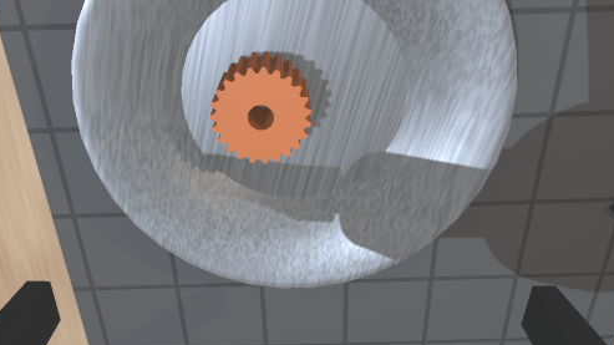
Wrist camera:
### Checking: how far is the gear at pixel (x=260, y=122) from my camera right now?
6.6 inches

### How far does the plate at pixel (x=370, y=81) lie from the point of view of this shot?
7.0 inches

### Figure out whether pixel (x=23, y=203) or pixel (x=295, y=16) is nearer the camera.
pixel (x=295, y=16)

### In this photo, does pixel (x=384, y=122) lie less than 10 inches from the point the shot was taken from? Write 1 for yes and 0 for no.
1

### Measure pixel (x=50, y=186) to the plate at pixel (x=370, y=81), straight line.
5.0 inches

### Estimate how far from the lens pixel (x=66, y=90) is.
7.0 inches

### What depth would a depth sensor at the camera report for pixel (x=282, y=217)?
7.7 inches

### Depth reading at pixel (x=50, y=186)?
7.6 inches

